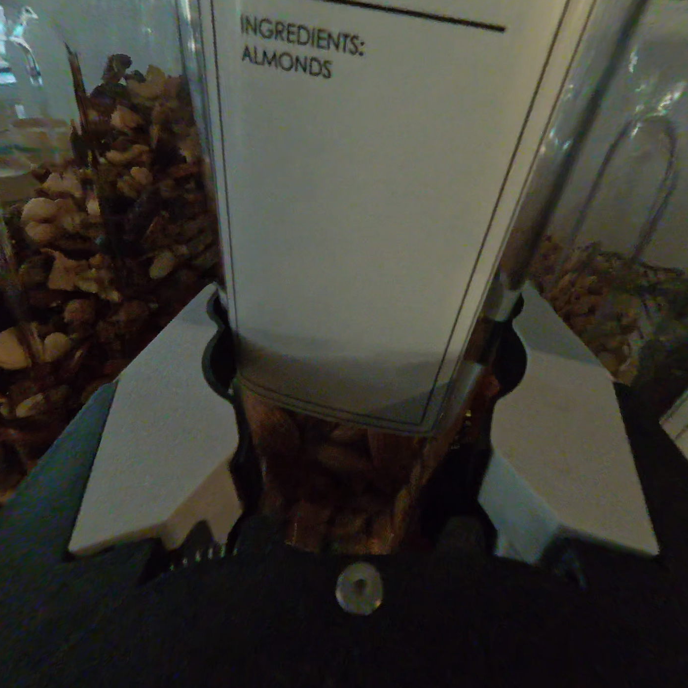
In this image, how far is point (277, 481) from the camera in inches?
5.70

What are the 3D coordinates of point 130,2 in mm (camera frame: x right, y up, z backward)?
(-149, 240, -269)

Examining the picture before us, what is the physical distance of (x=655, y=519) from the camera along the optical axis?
6.1 cm

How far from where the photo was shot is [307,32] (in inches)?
2.04

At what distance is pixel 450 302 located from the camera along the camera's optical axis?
0.248 feet

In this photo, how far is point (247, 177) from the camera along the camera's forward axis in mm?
69

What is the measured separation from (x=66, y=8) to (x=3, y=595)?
387 mm

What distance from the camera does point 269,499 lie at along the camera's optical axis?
15.2 cm

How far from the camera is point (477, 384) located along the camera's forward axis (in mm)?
110

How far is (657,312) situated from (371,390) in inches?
3.55

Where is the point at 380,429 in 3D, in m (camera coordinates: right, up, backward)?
(0.010, -0.022, -0.108)

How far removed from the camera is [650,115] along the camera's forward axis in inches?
4.86

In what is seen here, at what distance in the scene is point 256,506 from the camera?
0.16 meters

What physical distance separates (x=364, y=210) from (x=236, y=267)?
32mm

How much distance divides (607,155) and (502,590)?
0.15 m

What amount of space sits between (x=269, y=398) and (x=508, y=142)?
0.283 ft

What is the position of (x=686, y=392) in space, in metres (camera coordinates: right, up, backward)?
(0.075, -0.010, -0.083)
